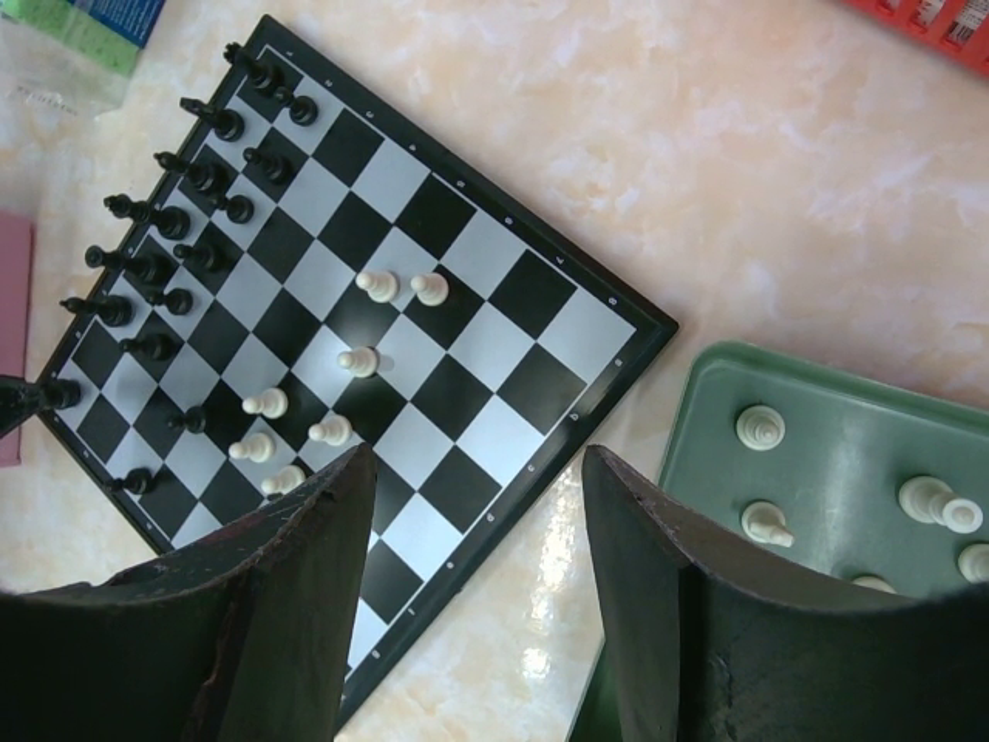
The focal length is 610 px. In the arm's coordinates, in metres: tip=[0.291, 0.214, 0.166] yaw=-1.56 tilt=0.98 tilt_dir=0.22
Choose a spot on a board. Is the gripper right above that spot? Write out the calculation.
Board: pixel (496, 382)
Going straight down, the gripper lands at: (572, 441)
Error right in the picture ≈ -0.036 m
Error up in the picture ≈ 0.027 m
Picture right, in the arm's axes = (cos(yaw), sin(yaw)) = (cos(-1.56), sin(-1.56)) = (0.011, -1.000)
Picture up, in the arm's axes = (-sin(yaw), cos(yaw)) = (1.000, 0.011)
Move = error right × picture right + error up × picture up = -0.036 × (0.011, -1.000) + 0.027 × (1.000, 0.011) = (0.027, 0.036) m
Goal = tip + move = (0.291, 0.214) + (0.027, 0.036) = (0.318, 0.250) m
Distance to move = √(0.027² + 0.036²) = 0.045 m
Lined up (within 0.02 m)? 0.045 ≥ 0.02, so no
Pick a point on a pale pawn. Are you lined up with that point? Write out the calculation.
Pale pawn: pixel (379, 285)
Going straight down, the gripper lands at: (572, 441)
Error right in the picture ≈ -0.093 m
Error up in the picture ≈ 0.076 m
Picture right, in the arm's axes = (cos(yaw), sin(yaw)) = (cos(-1.56), sin(-1.56)) = (0.011, -1.000)
Picture up, in the arm's axes = (-sin(yaw), cos(yaw)) = (1.000, 0.011)
Move = error right × picture right + error up × picture up = -0.093 × (0.011, -1.000) + 0.076 × (1.000, 0.011) = (0.075, 0.094) m
Goal = tip + move = (0.291, 0.214) + (0.075, 0.094) = (0.366, 0.308) m
Distance to move = √(0.075² + 0.094²) = 0.120 m
Lined up (within 0.02 m)? 0.120 ≥ 0.02, so no
